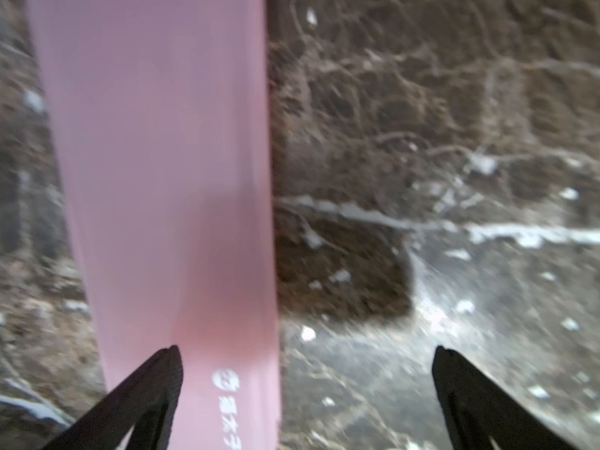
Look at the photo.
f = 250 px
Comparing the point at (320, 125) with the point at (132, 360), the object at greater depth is the point at (132, 360).
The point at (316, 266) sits 10.9 centimeters from the camera.
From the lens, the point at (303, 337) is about 11.7 centimeters away.
